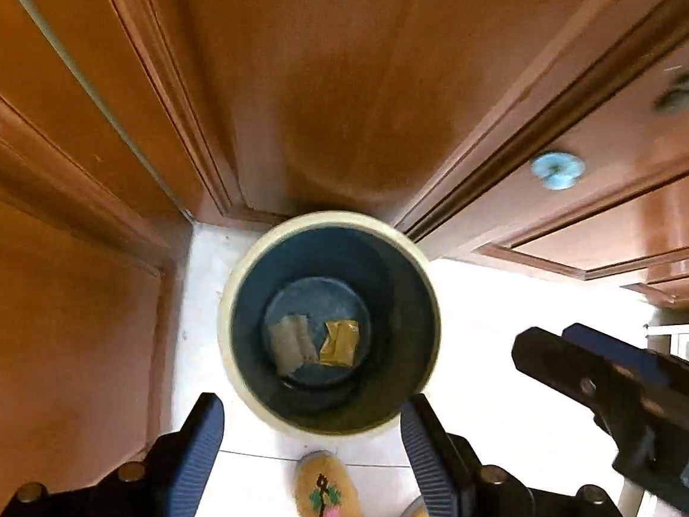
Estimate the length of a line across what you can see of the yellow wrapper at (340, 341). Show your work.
Real size ≈ 7.0 cm
Edges: (335, 367), (345, 319)
Apparent size = √((345 − 335)² + (367 − 319)²) = 49 px
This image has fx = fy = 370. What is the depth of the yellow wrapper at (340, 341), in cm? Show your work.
Distance = focal length × real size / apparent size = 370 × 7.0 / 49 = 52.9 cm
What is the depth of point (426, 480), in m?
0.089
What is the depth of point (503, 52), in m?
0.143
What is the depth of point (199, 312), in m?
0.573
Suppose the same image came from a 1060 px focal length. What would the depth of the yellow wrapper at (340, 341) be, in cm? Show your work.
Distance = focal length × real size / apparent size = 1060 × 7.0 / 49 = 151.4 cm
